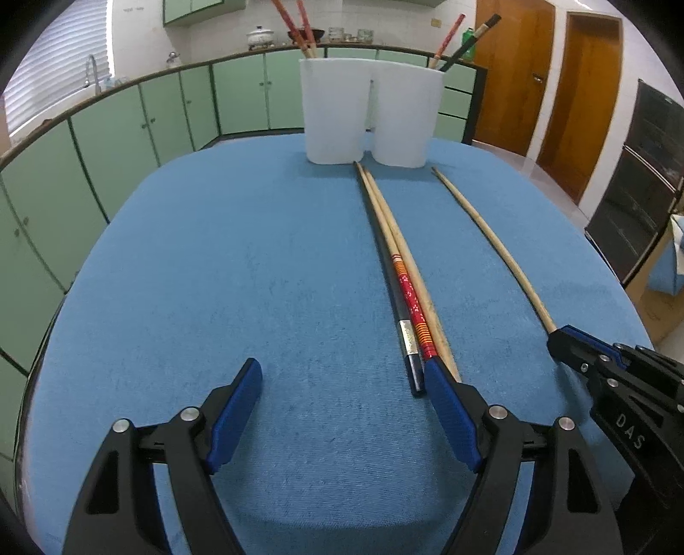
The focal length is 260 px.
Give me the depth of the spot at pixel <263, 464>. about 9.2 cm
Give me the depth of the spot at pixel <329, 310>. about 14.6 cm
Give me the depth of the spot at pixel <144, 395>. about 10.4 cm
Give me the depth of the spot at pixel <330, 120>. about 22.3 cm
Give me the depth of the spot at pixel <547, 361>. about 12.3 cm
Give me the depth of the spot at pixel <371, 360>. about 12.7 cm
